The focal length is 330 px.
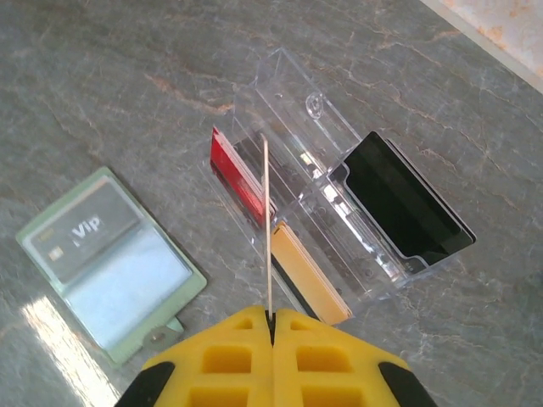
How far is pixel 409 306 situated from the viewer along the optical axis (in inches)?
11.80

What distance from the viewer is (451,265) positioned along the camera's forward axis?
311 millimetres

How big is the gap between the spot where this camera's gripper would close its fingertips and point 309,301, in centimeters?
19.0

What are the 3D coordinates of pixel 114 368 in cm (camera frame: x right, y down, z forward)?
(-13.7, 14.3, 27.9)

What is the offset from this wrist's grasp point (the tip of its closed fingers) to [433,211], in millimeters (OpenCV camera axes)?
(99, -28, 112)

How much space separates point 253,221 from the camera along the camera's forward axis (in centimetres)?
30.8

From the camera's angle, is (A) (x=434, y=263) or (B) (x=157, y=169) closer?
(A) (x=434, y=263)

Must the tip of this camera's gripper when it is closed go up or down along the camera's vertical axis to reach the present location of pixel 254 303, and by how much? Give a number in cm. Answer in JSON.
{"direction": "down", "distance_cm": 5.8}

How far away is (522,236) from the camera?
12.63 inches

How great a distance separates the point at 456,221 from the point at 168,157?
26.4cm

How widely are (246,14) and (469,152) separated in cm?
29.7

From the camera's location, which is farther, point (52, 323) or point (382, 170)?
point (52, 323)

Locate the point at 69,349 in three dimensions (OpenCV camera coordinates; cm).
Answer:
(-17.7, 12.8, 28.3)

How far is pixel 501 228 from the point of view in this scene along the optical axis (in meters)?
0.323

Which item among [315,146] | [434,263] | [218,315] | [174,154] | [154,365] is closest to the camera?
[154,365]

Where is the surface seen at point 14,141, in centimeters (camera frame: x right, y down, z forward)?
(-26.8, -6.1, 33.8)

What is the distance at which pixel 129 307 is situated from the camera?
287mm

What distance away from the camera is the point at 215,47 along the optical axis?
1.237 ft

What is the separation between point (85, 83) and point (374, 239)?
13.46 inches

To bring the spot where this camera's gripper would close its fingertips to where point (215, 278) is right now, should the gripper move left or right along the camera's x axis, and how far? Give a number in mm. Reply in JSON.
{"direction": "left", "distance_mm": 54}

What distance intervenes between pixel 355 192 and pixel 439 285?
140mm

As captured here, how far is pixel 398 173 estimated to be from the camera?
21.4cm

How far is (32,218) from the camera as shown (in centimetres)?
31.6

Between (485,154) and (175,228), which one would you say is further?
(485,154)

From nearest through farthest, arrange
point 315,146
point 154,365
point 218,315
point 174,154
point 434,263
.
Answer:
point 154,365 → point 434,263 → point 315,146 → point 218,315 → point 174,154

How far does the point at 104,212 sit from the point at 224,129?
0.142m
